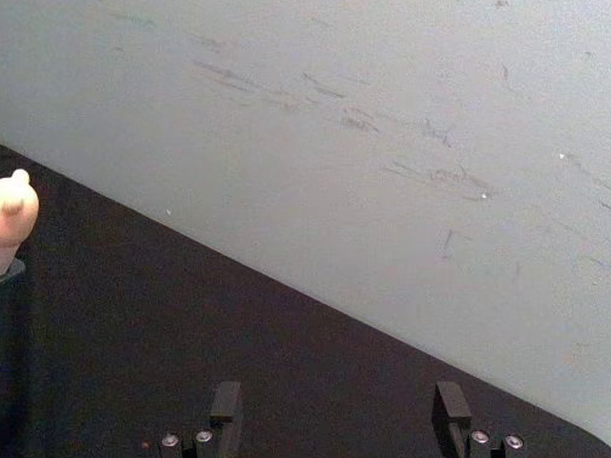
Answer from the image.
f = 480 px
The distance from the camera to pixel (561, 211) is 0.368 m.
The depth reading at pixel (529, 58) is 0.341 m.
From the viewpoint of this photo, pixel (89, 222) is 0.430 m away.
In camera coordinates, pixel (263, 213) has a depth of 0.447 m.
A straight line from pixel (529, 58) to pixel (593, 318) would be 0.217 m long.
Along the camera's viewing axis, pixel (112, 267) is 0.397 m out.
